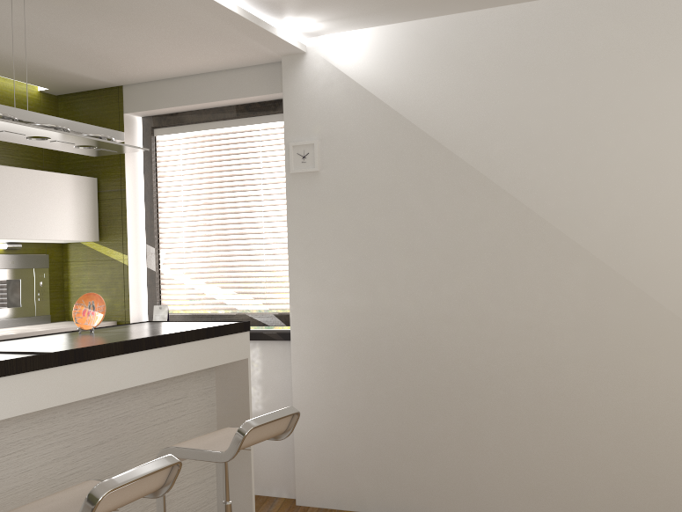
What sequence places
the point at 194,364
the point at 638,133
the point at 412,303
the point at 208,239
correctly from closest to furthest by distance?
1. the point at 194,364
2. the point at 638,133
3. the point at 412,303
4. the point at 208,239

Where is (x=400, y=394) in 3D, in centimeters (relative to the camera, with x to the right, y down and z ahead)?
(33, 77, 436)

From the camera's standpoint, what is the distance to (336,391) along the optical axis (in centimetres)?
451

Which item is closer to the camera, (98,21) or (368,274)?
(98,21)

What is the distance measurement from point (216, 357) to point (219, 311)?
10.5 metres

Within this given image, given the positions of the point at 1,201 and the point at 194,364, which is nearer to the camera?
the point at 194,364

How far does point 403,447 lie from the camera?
4.36 meters

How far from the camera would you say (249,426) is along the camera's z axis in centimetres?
283

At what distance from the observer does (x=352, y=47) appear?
14.7 ft

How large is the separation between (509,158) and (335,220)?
1038 mm

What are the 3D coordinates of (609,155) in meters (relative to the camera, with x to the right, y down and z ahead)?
(1.34, -0.50, 3.95)

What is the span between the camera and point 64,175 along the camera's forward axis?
196 inches

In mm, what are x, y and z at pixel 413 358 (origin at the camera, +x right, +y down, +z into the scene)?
(399, 568, 4336)

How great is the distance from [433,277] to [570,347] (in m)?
0.80

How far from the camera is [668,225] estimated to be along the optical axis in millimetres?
3849

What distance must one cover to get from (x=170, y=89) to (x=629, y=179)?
9.46 ft

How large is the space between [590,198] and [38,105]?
3.62m

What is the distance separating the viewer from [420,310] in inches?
170

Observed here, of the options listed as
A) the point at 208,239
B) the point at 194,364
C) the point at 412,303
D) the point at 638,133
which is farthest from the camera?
the point at 208,239

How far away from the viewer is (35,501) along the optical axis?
2.29 m

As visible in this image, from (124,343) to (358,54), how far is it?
2217mm

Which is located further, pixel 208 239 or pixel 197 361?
pixel 208 239

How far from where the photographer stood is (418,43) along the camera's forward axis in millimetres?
4320
